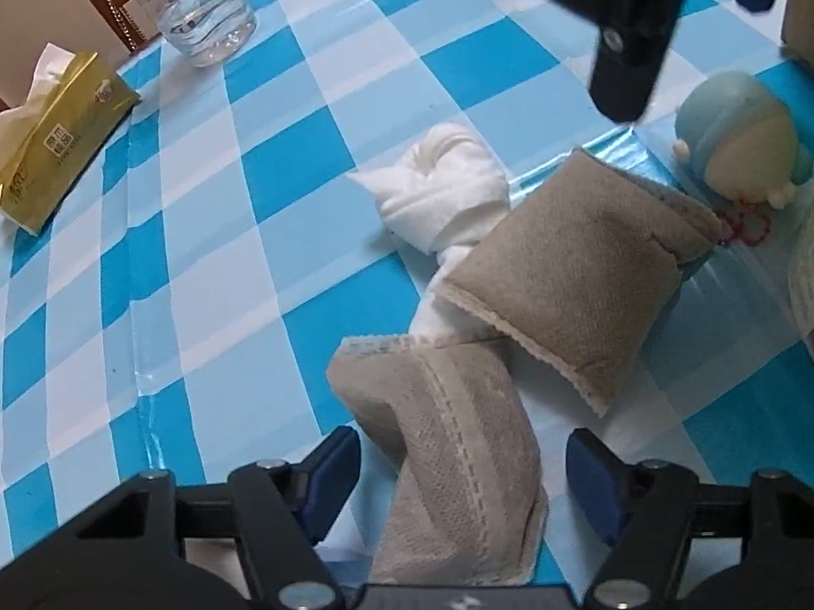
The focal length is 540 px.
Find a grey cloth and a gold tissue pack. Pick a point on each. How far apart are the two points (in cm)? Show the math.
Grey cloth: pixel (576, 274), depth ≈ 16.2 cm
Gold tissue pack: pixel (40, 144), depth ≈ 26.8 cm
Difference across the image ≈ 34.1 cm
Depth difference = 26.8 - 16.2 = 10.6 cm
Distance = √(difference across the image² + depth difference²) = √(34.1² + 10.6²) = 35.7 cm
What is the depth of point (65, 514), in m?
0.19
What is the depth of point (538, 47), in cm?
24.3
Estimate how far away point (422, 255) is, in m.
0.20
